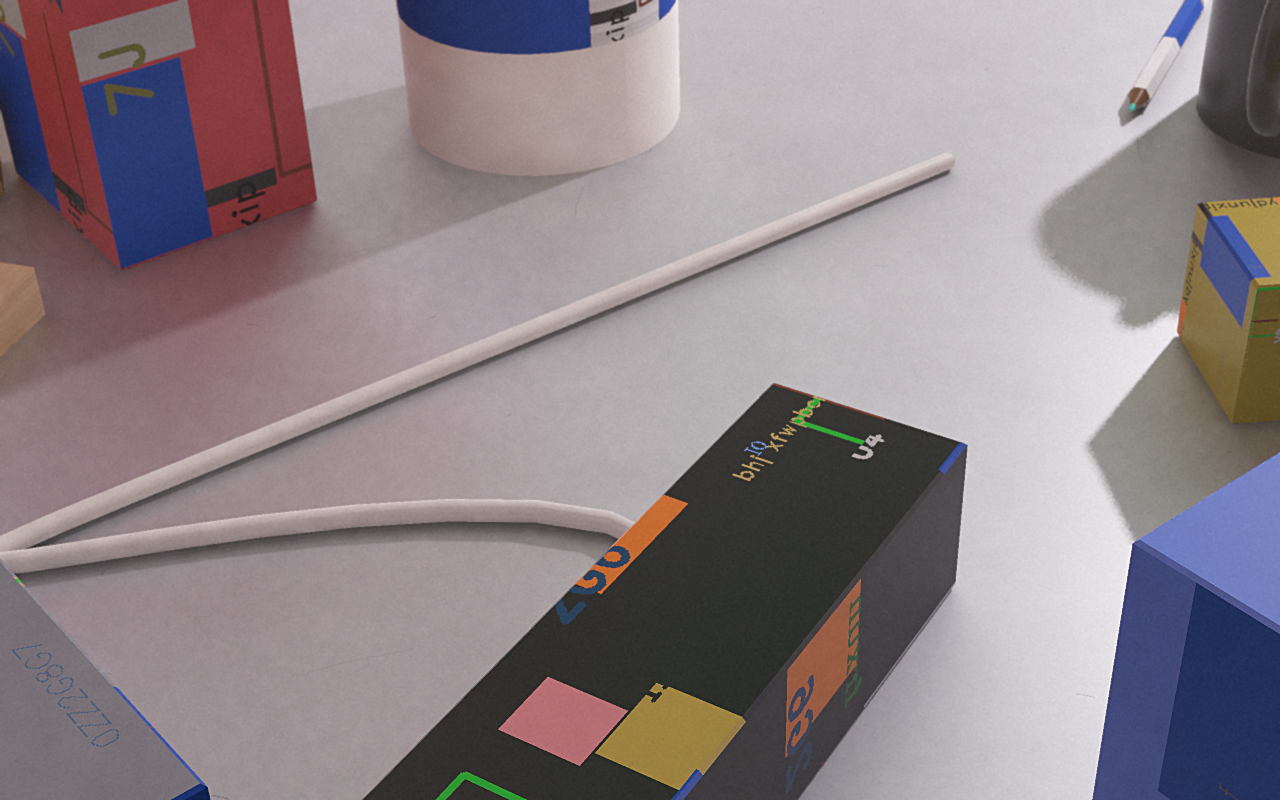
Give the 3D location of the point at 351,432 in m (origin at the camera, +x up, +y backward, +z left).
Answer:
(-0.008, -0.460, 0.072)

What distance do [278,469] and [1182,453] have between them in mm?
217

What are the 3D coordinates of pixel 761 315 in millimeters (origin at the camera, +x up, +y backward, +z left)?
(23, -499, -33)

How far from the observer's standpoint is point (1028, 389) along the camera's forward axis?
46.7 centimetres

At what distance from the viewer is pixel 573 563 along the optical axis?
0.42m

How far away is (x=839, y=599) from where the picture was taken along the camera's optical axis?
1.131 ft

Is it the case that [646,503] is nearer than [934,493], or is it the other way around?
[934,493]

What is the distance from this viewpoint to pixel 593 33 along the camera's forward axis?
0.55 m

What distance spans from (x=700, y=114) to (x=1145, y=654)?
1.058 feet

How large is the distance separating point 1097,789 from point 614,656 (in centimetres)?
9.2

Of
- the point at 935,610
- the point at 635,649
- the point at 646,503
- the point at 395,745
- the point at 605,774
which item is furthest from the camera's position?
the point at 646,503

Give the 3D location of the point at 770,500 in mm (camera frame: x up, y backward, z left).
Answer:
(-20, -369, -26)

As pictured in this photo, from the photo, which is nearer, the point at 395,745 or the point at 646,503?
the point at 395,745

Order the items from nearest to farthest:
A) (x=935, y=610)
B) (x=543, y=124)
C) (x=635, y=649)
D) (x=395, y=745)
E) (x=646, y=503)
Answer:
(x=635, y=649), (x=395, y=745), (x=935, y=610), (x=646, y=503), (x=543, y=124)

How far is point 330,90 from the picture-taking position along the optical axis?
623 millimetres

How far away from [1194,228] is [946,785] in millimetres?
179

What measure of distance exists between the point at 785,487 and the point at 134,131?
0.24 meters

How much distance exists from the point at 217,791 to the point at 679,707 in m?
0.10

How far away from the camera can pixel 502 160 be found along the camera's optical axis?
0.57m

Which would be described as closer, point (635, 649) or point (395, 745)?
point (635, 649)

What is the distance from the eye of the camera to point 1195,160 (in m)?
0.56

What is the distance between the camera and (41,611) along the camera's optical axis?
337mm

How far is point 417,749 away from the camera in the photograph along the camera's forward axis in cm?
31.6
